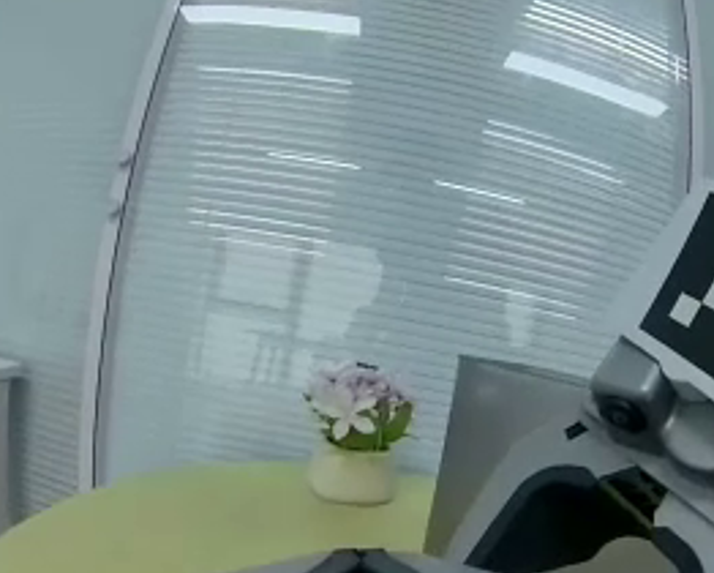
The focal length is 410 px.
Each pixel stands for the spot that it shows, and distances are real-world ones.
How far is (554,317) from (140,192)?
0.812 meters

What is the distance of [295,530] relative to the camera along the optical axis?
1.376ft

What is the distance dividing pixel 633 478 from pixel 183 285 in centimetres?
74.6

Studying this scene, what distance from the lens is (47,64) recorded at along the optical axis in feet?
2.453

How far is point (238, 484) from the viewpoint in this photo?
0.514 metres

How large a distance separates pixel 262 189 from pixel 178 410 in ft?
1.446

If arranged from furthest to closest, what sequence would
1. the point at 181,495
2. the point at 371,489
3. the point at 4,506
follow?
the point at 4,506, the point at 371,489, the point at 181,495

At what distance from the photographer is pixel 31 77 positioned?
0.746 metres

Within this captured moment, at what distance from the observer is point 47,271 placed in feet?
2.339

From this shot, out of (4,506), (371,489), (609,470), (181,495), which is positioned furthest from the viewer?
(4,506)

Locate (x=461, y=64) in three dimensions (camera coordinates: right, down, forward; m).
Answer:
(0.198, -0.432, 0.751)

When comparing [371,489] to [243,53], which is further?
[243,53]

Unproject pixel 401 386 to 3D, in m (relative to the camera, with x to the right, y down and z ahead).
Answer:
(0.068, 0.148, 0.598)

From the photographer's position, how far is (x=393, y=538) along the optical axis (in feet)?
1.447

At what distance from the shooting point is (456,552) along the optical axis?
0.159 meters

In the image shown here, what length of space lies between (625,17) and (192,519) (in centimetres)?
121.1

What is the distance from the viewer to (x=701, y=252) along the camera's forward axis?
10.7cm

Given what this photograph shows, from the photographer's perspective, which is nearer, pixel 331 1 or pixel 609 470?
pixel 609 470

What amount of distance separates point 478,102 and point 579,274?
1.220ft

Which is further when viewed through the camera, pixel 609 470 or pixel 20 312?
pixel 20 312

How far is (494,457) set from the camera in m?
0.333

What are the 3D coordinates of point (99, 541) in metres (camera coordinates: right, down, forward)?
(-0.249, 0.235, 0.307)
